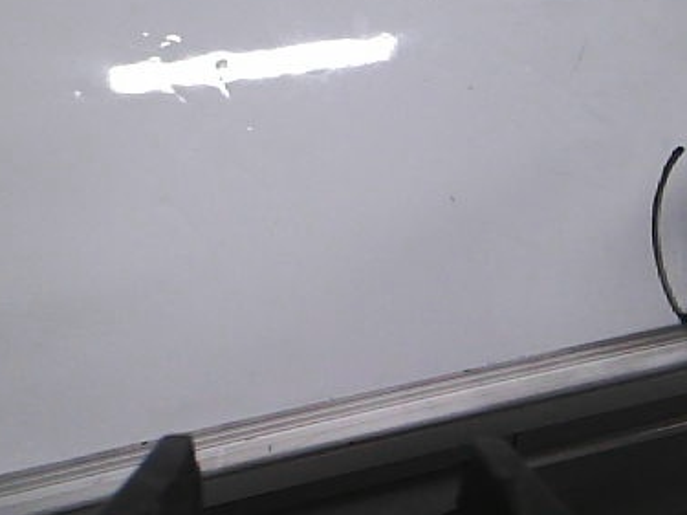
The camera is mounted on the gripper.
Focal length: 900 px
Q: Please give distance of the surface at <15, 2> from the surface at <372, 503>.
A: Roughly 0.299 meters in a straight line.
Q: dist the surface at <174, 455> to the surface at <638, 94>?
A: Estimated: 0.334 meters.
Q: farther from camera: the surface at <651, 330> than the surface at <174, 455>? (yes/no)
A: yes
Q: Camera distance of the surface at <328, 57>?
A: The camera is 0.346 meters from the surface at <328, 57>.
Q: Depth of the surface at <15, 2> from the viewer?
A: Looks like 0.312 meters.
